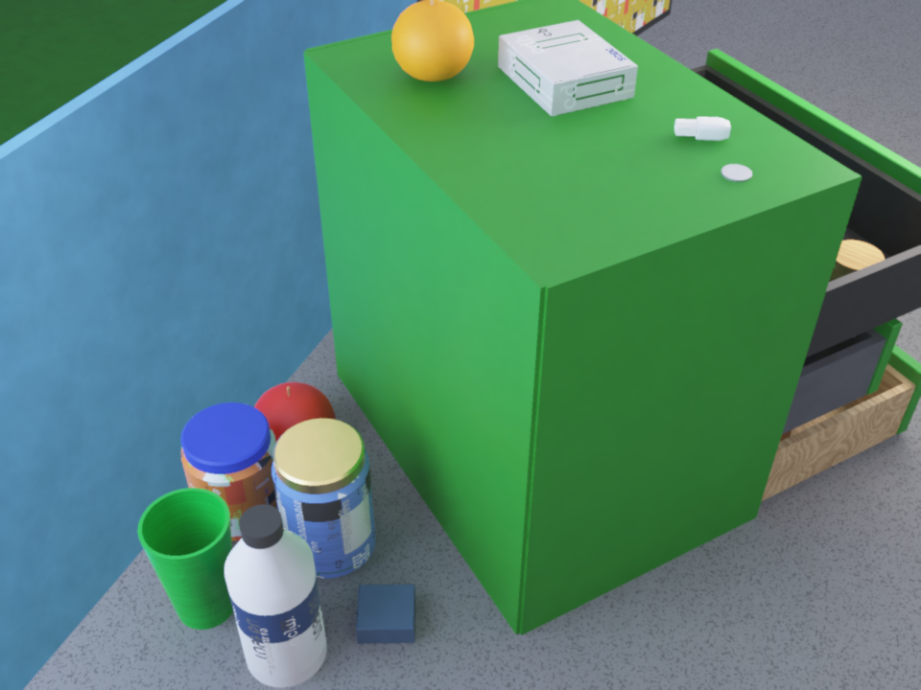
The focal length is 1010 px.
Input: How far back from the lens is the cup at pixel (187, 534)?
Output: 83.6 cm.
Input: Which has the larger depth value, pixel (913, 405) or the coin at pixel (736, 172)?
Output: Pixel (913, 405).
Input: Any idea how far pixel (544, 170) is from pixel (894, 678)?
Output: 49.7 cm.
Input: I want to know how far the cup at pixel (187, 534) is from the box at pixel (566, 67).
Output: 48.1 cm.
